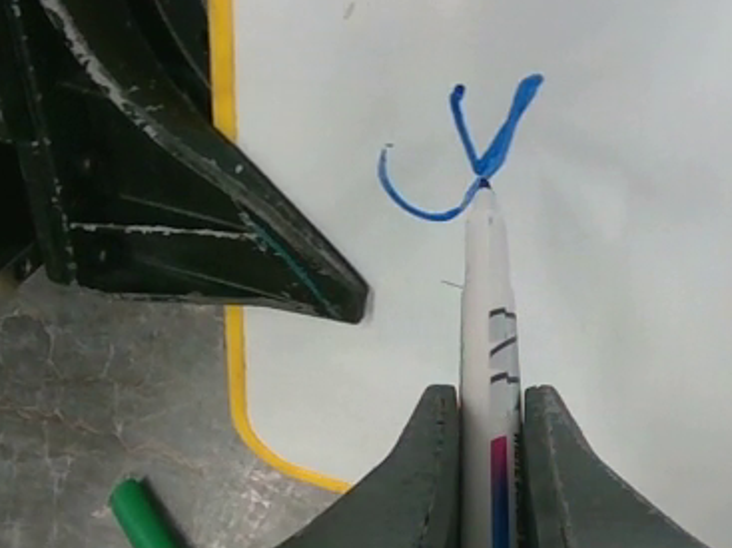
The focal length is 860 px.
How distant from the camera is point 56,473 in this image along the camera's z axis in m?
0.348

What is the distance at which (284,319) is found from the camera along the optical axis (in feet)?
0.876

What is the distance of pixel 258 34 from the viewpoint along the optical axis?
0.214m

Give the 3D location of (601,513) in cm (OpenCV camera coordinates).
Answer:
(2.5, 2.5, 8.7)

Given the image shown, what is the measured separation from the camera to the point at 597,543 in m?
0.078

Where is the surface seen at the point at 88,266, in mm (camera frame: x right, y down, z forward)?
(-74, -2, 249)

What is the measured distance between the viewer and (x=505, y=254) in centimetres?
16.3

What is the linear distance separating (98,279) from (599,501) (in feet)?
0.622

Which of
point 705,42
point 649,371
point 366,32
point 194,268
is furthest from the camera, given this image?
point 194,268

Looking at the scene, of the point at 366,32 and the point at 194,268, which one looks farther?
the point at 194,268

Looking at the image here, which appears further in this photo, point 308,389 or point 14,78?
point 308,389

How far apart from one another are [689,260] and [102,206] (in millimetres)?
156

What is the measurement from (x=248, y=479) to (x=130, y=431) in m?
0.050

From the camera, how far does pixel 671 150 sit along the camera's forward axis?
0.189 meters

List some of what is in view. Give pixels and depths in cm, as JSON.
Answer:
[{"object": "white marker", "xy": [487, 323], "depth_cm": 14.5}]

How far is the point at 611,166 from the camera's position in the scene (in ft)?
0.646

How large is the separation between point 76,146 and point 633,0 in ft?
0.463

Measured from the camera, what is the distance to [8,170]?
0.233 meters
